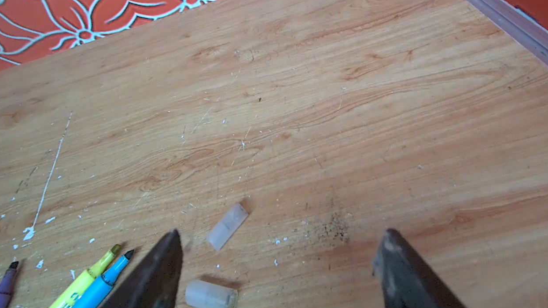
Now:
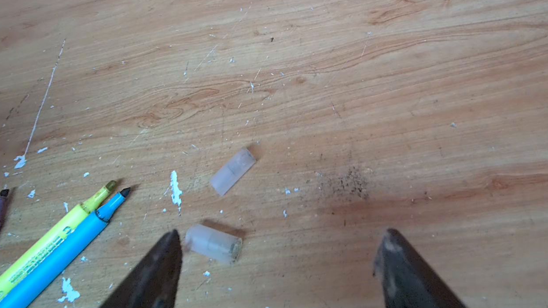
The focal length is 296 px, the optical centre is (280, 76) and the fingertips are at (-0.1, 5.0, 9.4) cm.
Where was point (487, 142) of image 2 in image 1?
[449, 180]
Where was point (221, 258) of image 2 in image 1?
out of view
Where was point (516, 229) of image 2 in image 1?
[478, 259]
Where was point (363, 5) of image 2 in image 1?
[338, 63]
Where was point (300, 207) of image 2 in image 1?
[289, 255]
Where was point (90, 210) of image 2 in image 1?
[96, 274]
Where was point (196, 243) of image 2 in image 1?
[195, 298]
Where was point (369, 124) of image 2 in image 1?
[347, 172]
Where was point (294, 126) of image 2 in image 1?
[282, 179]
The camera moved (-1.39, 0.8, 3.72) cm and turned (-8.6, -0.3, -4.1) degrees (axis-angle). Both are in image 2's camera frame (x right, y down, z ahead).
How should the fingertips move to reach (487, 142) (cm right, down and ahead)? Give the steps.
Match in image 1: (449, 180)
Lens distortion: small
With the camera's turn undone = (449, 180) rotated by (8.6, 0.3, 4.1) degrees = (438, 144)
Shift in x = 438 - 487 = -49 px
Pixels from centre = 438 - 280 = 158 px
Depth = (focal length · move right - pixels from centre · move ahead) / shift = (296 · (-1.39) - 158 · 3.72) / (-49) = (-411.44 - 587.76) / (-49) = -999.2 / (-49) = 20.4 cm
Right of the camera ≈ 14.3 cm
Down from the camera ≈ 4.3 cm
From the fingertips = (right, down, depth) - fingertips = (14.3, 4.3, 20.4) - (-0.1, 5.0, 9.4) = (14.4, -0.7, 11.0) cm
Between the fingers? no
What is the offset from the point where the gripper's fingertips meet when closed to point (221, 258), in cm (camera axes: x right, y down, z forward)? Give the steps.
Match in image 1: out of view, so can't triangulate
Depth ≈ 19.3 cm
Right of the camera ≈ -3.9 cm
Down from the camera ≈ 11.2 cm
From the fingertips = (right, down, depth) - fingertips = (-3.9, 11.2, 19.3) - (-0.1, 5.0, 9.4) = (-3.8, 6.2, 9.9) cm
Between the fingers? no
